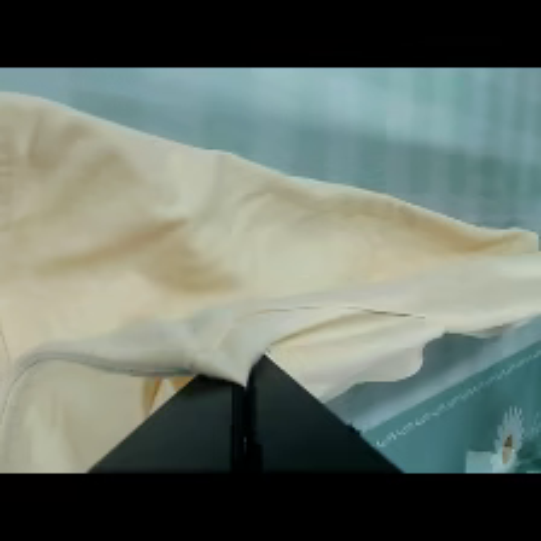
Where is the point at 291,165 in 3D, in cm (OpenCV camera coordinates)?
(2.5, -7.4, 37.4)

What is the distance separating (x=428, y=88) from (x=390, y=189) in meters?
0.104

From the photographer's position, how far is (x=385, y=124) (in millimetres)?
450

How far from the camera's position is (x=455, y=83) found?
529 millimetres

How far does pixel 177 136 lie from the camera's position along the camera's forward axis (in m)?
0.306

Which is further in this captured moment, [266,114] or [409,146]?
[409,146]

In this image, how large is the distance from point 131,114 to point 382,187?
0.778ft

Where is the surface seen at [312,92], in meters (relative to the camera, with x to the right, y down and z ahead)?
(0.040, -0.123, 0.383)

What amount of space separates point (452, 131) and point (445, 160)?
0.029m

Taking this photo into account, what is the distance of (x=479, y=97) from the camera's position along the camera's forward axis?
1.873ft

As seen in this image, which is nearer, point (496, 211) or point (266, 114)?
point (266, 114)

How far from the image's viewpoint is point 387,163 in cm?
45.9

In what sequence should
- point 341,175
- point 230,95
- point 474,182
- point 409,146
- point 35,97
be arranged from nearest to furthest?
point 35,97 → point 230,95 → point 341,175 → point 409,146 → point 474,182

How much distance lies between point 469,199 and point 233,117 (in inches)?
13.29

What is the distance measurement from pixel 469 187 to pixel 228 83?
0.340 meters

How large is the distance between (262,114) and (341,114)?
0.083 metres

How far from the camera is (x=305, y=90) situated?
0.377 m

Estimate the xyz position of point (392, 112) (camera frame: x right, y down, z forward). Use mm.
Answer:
(110, -132, 456)

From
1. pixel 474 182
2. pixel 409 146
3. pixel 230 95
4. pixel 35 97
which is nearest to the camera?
pixel 35 97

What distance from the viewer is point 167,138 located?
302 mm

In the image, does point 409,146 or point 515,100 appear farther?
point 515,100

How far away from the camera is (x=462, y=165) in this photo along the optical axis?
0.558m

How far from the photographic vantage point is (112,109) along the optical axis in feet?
0.907
